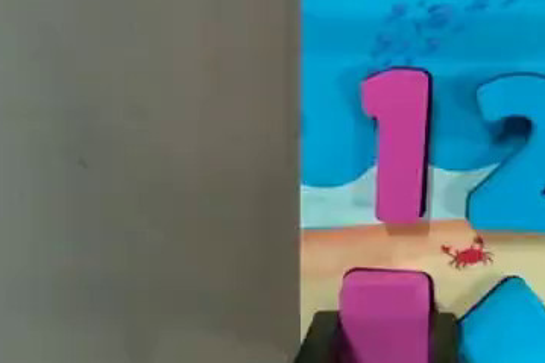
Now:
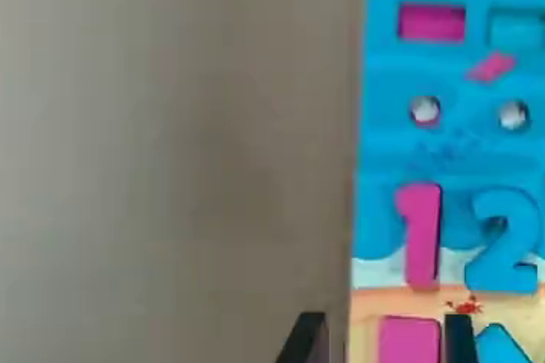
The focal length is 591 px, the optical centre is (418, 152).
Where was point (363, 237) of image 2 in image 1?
[314, 153]
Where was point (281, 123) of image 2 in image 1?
out of view
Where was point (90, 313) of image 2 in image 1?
out of view
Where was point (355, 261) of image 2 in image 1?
[304, 190]
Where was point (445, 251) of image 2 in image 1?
[437, 172]
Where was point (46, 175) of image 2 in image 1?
out of view
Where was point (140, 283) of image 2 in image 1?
[3, 225]
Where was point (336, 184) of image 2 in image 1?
[274, 75]
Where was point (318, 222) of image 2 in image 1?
[249, 133]
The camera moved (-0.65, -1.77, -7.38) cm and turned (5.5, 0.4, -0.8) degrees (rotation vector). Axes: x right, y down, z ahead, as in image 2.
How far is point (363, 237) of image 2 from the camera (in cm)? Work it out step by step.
Same point in image 1: (314, 153)
Lens distortion: small
Corrected for the turn = (314, 153) rotated by (-5.5, -0.4, 0.8) degrees = (309, 208)
Parallax in x = 309 - 363 = -54 px
Pixels from centre = 309 - 418 = -109 px
Depth = (focal length * move right - pixels from centre * move ahead) / parallax = (591 * (-0.65) - (-109) * (-7.38)) / (-54) = (-384.15 - 804.42) / (-54) = -1188.57 / (-54) = 22.0 cm
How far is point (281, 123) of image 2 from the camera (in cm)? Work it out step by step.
Same point in image 1: out of view, so can't triangulate
Depth by eye ≈ 22.4 cm
